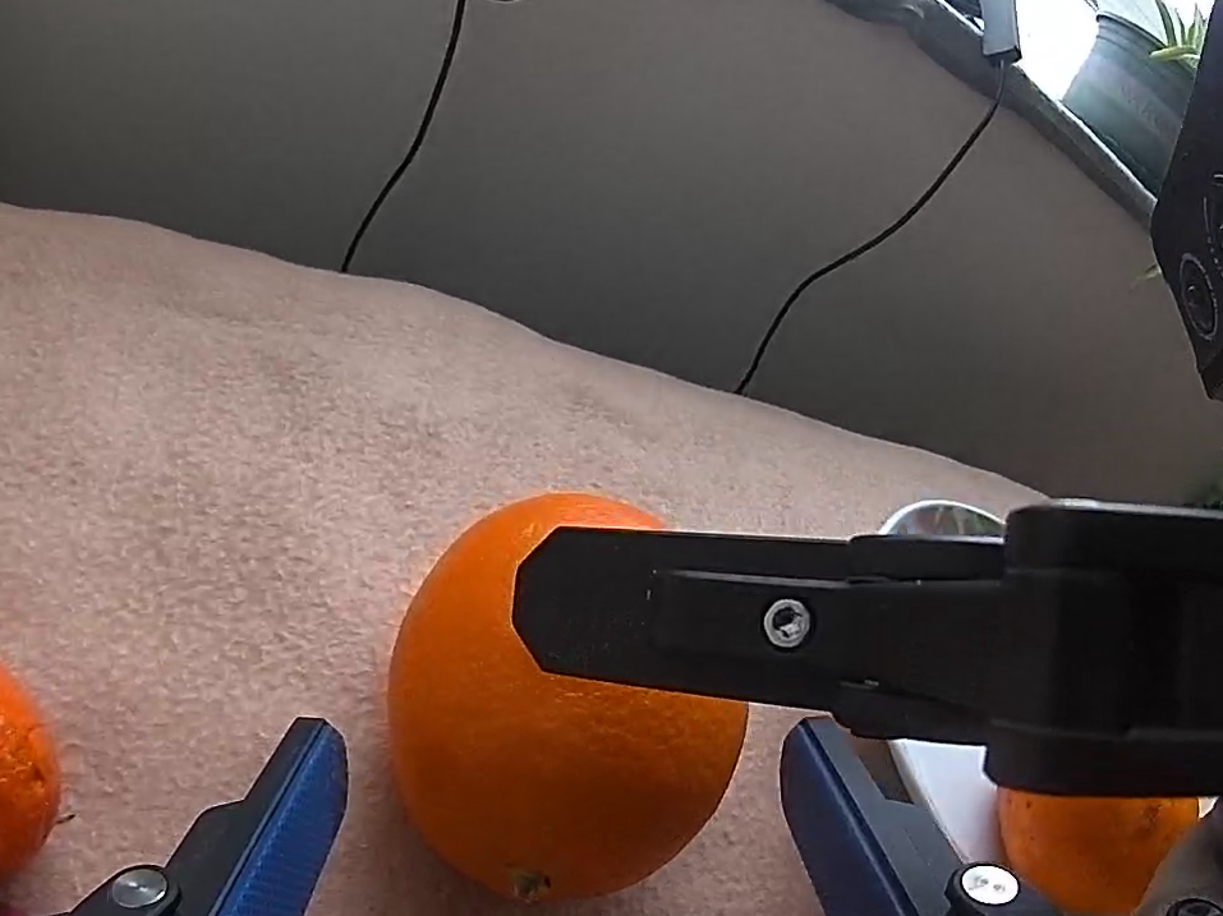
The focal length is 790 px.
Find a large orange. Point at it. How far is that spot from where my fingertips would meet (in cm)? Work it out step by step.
Where the fingertips would meet: at (563, 730), depth ≈ 13.1 cm
Large orange: at (541, 785), depth ≈ 11.0 cm
Ahead = object depth − fingertip depth = 11.0 − 13.1 = -2.1 cm
Right of the fingertips ≈ -0.3 cm
Down from the fingertips ≈ 0.3 cm
Distance = √(ahead² + right² + down²) = √((-2.1)² + (-0.3)² + 0.3²) = 2.1 cm
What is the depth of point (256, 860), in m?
0.081
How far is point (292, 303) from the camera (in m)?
0.220
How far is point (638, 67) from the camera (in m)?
0.320
